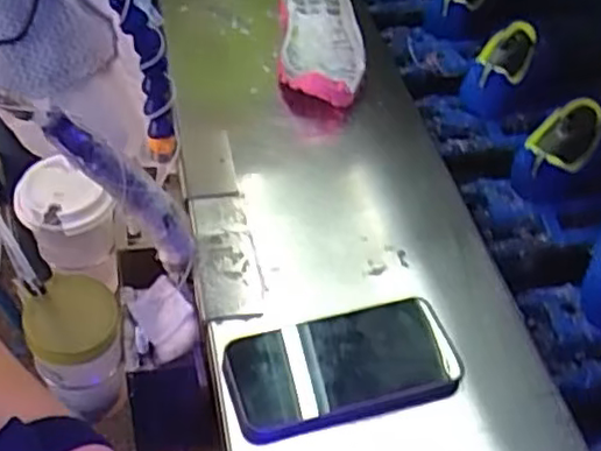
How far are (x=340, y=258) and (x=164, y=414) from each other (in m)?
0.204

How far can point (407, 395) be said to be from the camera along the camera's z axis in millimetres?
517

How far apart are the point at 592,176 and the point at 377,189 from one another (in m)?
0.223

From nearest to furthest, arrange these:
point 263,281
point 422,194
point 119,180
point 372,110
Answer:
point 119,180 < point 263,281 < point 422,194 < point 372,110

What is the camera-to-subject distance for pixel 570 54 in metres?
0.855

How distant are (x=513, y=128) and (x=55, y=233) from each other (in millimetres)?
510

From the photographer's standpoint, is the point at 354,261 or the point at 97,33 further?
the point at 97,33

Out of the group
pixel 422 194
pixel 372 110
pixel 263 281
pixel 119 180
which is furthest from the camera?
pixel 372 110

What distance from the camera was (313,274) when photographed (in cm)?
62.2

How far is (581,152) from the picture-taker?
722 millimetres

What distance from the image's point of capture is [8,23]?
2.708ft

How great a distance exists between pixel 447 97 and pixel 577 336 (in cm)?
32.4

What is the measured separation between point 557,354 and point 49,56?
638 millimetres

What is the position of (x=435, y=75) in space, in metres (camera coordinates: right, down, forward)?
(0.163, -0.182, 0.918)

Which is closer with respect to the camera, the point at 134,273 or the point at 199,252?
the point at 199,252

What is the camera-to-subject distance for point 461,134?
82.6cm

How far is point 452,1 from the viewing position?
938mm

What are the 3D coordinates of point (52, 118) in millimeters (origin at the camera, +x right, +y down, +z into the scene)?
(-169, -73, 501)

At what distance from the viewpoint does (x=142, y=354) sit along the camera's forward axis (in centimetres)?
59.3

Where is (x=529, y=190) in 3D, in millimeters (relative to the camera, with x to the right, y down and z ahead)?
(222, -33, 731)

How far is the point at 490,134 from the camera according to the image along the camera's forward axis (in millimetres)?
833

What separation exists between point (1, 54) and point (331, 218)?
1.469ft
